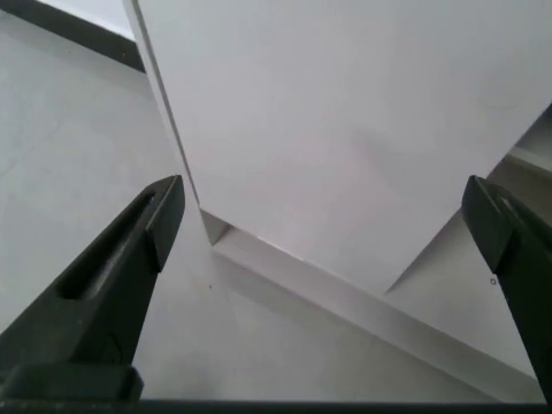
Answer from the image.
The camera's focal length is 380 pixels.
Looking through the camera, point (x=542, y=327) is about 81 mm away.
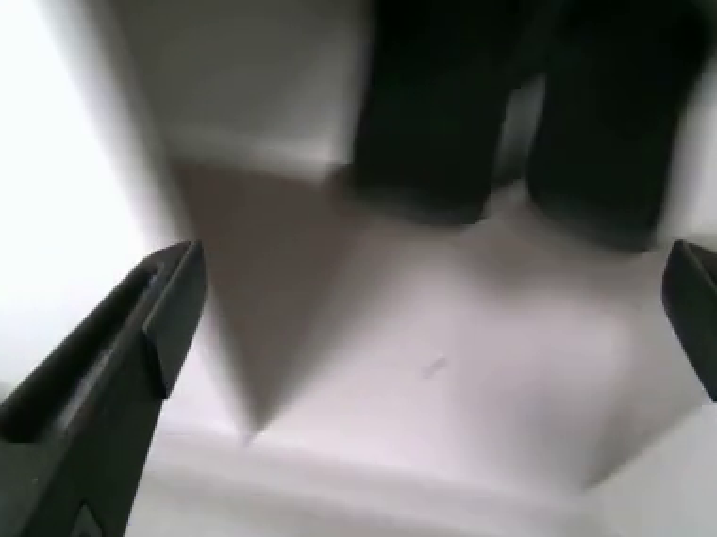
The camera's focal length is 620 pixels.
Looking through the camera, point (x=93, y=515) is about 79 mm away.
